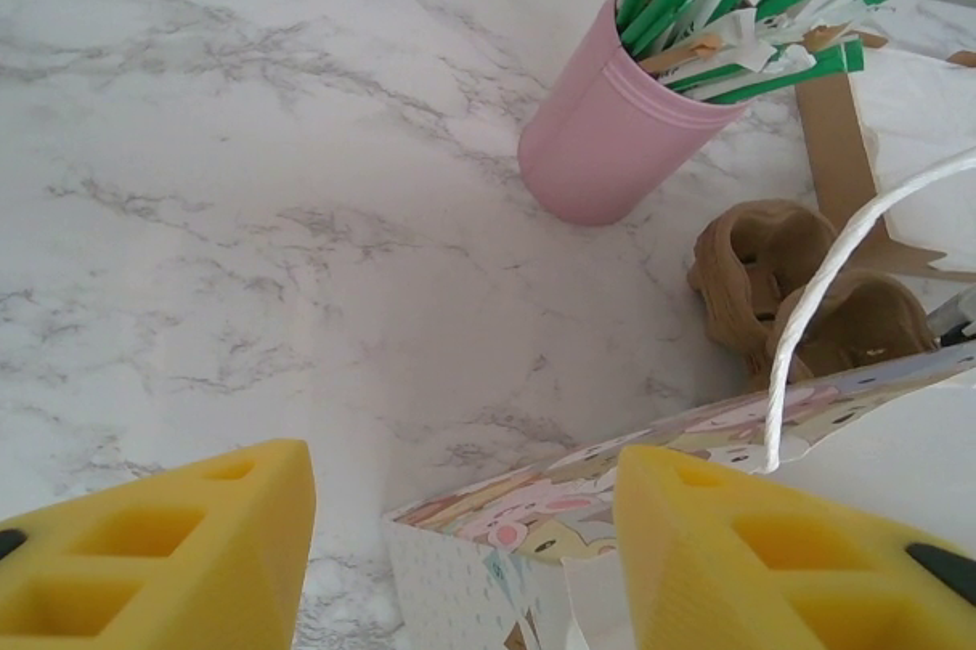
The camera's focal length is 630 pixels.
On which side, left or right, of the fingers is the pink cup?
=> right
0.2 metres forward along the gripper axis — would that still leave it short of the pink cup?
=> yes
